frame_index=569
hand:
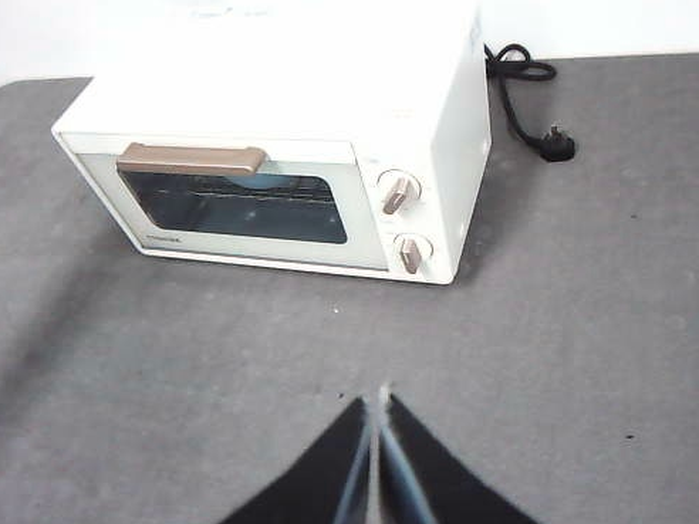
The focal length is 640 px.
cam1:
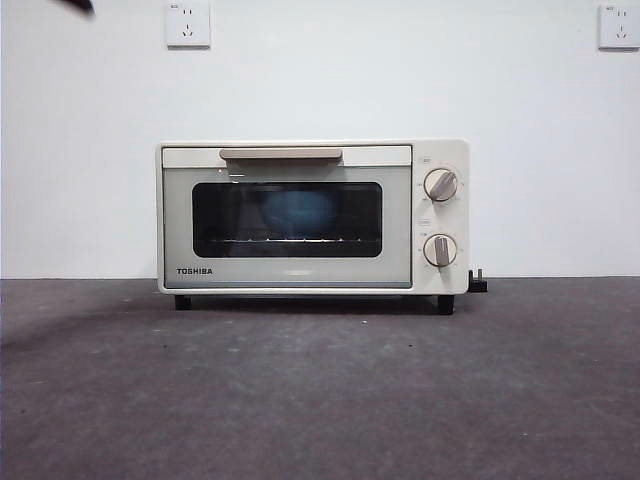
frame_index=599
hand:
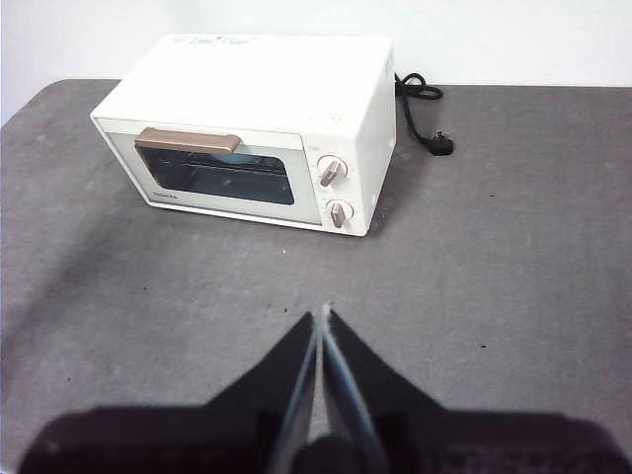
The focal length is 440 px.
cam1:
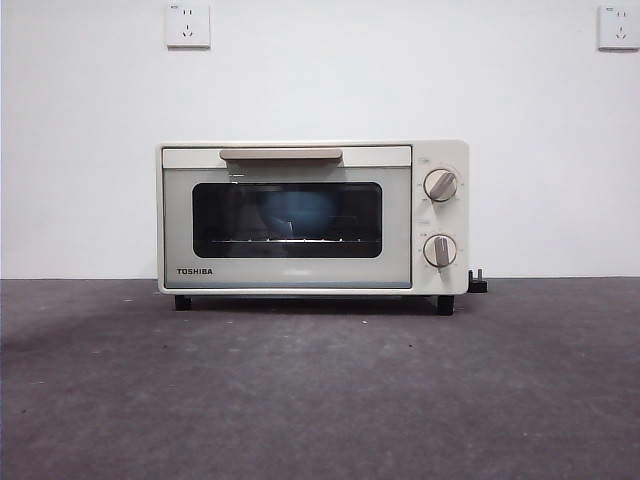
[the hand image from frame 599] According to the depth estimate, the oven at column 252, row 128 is 51.3 centimeters from the camera.
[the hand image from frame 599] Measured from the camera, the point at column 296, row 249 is 65.0 centimeters away.
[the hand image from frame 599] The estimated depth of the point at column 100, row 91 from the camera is 100.3 centimeters.
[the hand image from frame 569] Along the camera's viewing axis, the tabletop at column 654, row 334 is 55.3 centimeters out.
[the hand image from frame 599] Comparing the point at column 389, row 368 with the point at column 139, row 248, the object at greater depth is the point at column 139, row 248.
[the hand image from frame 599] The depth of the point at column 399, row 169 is 72.3 centimeters.
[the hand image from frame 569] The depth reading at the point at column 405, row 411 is 12.9 centimeters.
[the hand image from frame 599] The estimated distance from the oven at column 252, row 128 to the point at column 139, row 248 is 30.5 centimeters.
